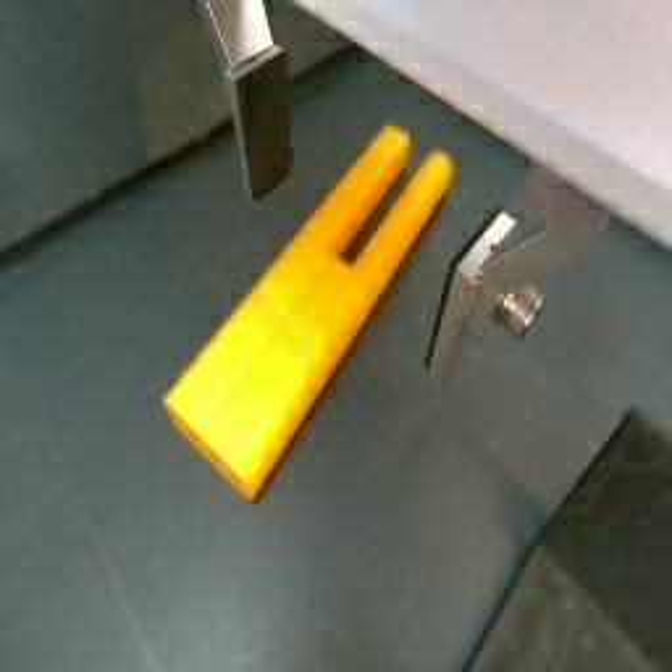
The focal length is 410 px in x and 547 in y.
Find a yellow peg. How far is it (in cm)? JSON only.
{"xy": [242, 402], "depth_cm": 13.6}
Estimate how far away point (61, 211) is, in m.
0.18
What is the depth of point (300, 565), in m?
0.13
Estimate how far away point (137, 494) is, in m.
0.14
